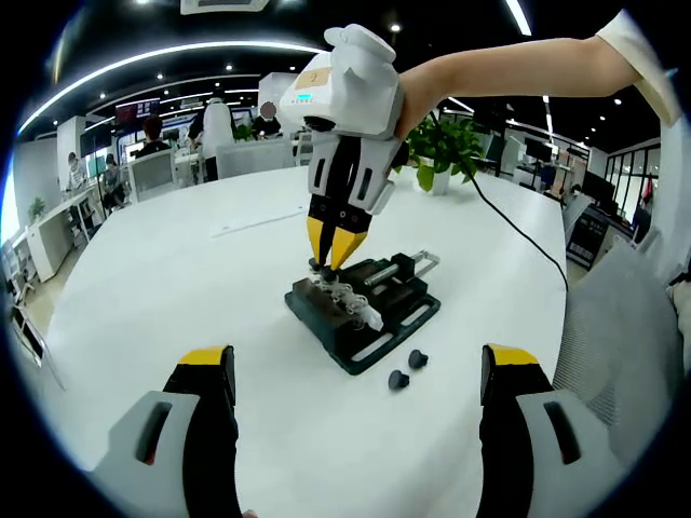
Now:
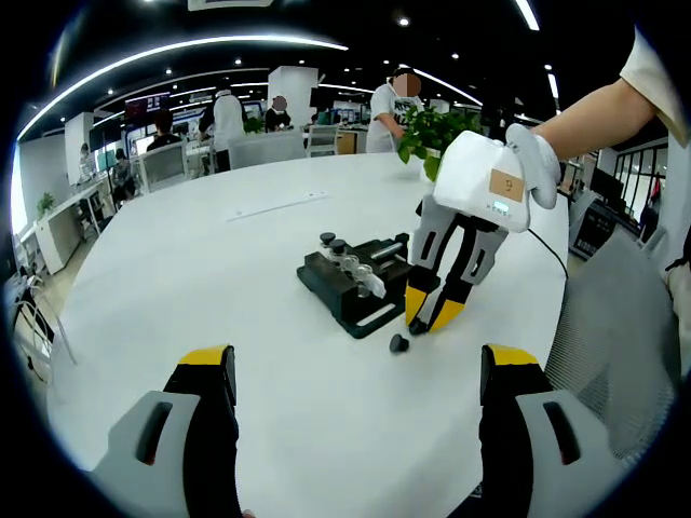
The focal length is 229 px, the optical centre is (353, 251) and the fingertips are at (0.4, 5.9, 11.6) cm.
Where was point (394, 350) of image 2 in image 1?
[393, 387]
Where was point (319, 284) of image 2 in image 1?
[309, 314]
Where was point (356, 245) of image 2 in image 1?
[348, 266]
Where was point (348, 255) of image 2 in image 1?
[340, 283]
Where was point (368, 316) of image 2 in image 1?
[364, 349]
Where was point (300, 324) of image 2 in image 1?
[290, 357]
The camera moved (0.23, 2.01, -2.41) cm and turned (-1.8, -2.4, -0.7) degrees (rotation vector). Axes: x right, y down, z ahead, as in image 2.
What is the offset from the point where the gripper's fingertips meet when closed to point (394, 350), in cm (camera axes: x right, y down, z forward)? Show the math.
In image 1: (393, 387)
Lens distortion: too large to triangulate
Depth by eye ≈ 19.9 cm
Right of the camera ≈ 3.8 cm
Down from the camera ≈ 9.3 cm
From the fingertips = (right, down, depth) - fingertips = (3.8, 9.3, 19.9) - (0.4, 5.9, 11.6) = (3.4, 3.4, 8.3) cm
Would closing now pinch that exact spot? no
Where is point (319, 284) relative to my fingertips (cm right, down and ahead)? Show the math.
In image 1: (309, 314)
Lens distortion: too large to triangulate
Depth by eye ≈ 24.9 cm
Right of the camera = (x - centre x) · depth / focal length = (319 - 353) · 24.9 / 229 = -3.7 cm
Down from the camera = (y - centre y) · depth / focal length = (284 - 251) · 24.9 / 229 = 3.6 cm
From the fingertips = (right, down, depth) - fingertips = (-3.7, 3.6, 24.9) - (0.4, 5.9, 11.6) = (-4.1, -2.3, 13.3) cm
Would closing now pinch that exact spot? no
